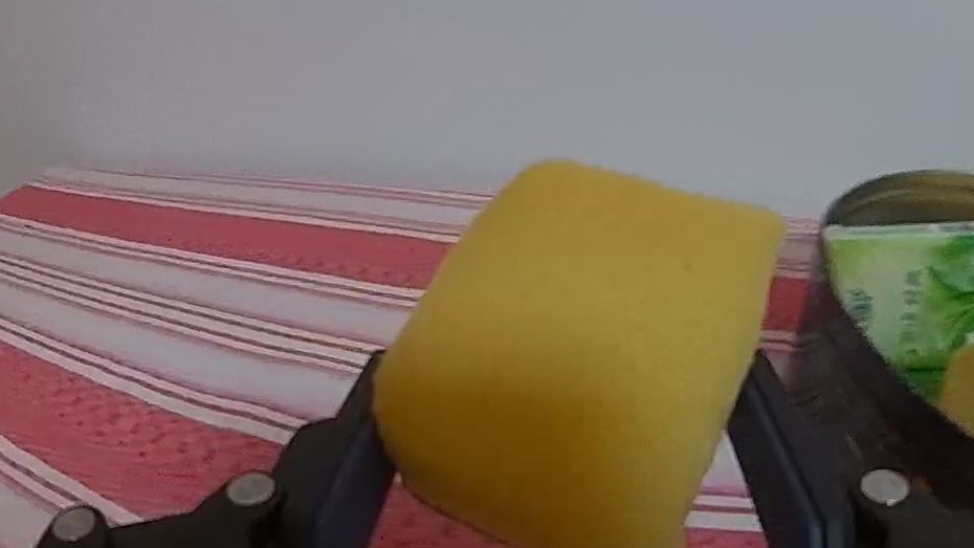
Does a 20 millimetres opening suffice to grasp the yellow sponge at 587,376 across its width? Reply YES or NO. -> NO
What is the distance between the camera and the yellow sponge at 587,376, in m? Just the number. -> 0.091
